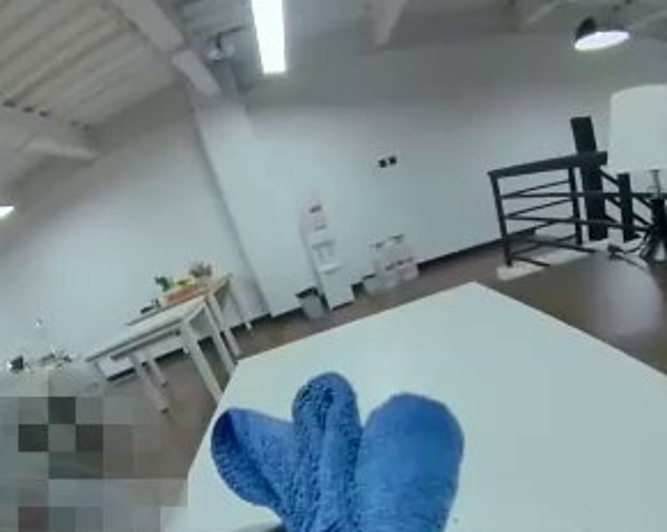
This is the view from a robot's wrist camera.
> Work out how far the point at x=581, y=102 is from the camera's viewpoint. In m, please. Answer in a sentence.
The depth of the point at x=581, y=102 is 3.66 m.
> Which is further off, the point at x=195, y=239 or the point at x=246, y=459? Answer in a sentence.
When the point at x=195, y=239 and the point at x=246, y=459 are compared by camera distance, the farther is the point at x=195, y=239.
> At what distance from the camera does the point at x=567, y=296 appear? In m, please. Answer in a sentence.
As far as I can tell, the point at x=567, y=296 is 0.55 m from the camera.
